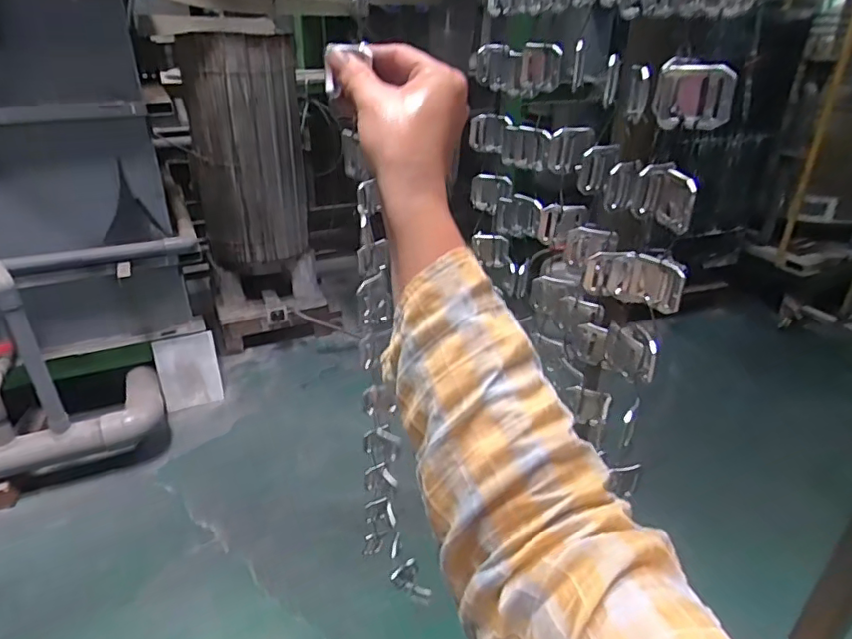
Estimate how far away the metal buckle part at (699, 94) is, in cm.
28.9
